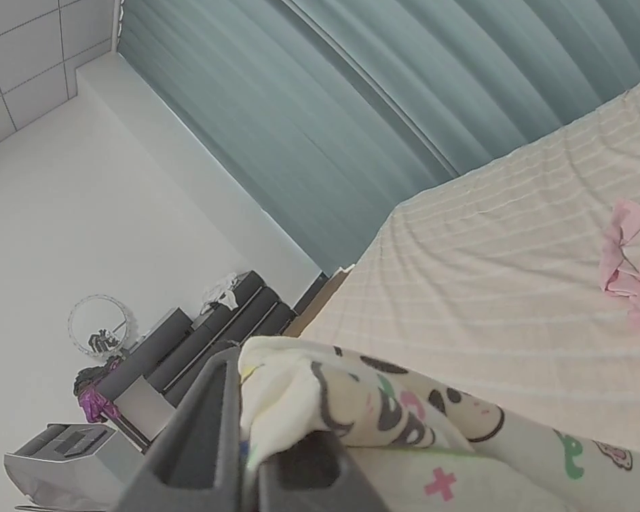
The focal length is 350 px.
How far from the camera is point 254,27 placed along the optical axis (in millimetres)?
1683

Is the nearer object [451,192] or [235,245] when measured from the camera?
[451,192]

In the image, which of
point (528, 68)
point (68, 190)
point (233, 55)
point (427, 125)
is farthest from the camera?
point (68, 190)

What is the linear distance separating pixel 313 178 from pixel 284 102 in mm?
564

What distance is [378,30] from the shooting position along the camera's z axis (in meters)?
1.396

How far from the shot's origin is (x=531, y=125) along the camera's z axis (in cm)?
137.9

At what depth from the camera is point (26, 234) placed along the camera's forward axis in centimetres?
227.1

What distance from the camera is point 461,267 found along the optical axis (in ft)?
3.529

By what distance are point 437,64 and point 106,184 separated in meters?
2.700

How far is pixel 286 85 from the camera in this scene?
190.0 centimetres

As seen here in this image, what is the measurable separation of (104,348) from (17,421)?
3.217 feet

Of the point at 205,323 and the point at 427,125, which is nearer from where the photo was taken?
the point at 427,125

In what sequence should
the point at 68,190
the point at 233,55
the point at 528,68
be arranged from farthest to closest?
1. the point at 68,190
2. the point at 233,55
3. the point at 528,68

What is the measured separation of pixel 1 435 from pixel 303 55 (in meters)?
3.542

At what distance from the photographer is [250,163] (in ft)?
8.722

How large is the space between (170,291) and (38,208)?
1360mm

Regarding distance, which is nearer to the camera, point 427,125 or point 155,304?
point 427,125

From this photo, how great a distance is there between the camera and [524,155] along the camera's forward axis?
3.963 ft

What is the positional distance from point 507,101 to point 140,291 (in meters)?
2.795

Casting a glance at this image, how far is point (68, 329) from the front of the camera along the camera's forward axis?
2369mm

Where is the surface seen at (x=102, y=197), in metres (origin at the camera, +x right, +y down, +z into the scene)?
(-1.848, -0.446, 2.603)

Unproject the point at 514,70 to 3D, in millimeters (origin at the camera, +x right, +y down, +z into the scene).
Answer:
(828, -690, 1250)

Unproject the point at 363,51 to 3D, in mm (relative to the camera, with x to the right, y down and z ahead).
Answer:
(246, -951, 1512)
